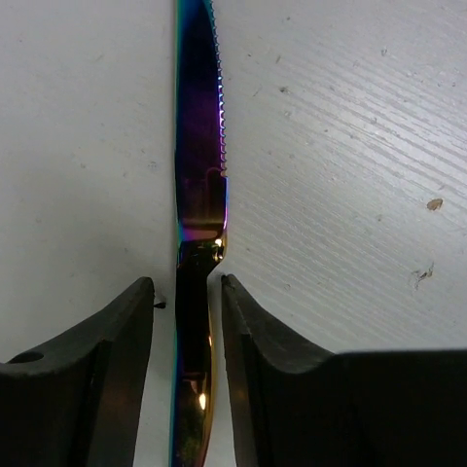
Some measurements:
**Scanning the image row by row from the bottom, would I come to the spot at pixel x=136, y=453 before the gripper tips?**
Yes.

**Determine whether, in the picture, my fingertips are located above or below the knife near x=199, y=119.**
The fingertips appear below the knife near x=199, y=119 in the picture.

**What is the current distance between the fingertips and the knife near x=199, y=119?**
The knife near x=199, y=119 is 2.5 in away.

